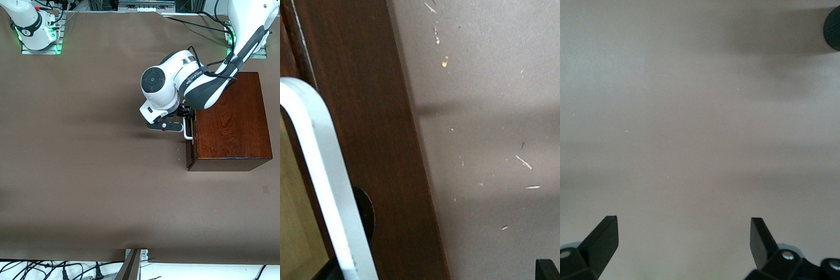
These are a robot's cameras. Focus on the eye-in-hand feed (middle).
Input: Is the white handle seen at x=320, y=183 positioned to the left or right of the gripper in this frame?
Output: left
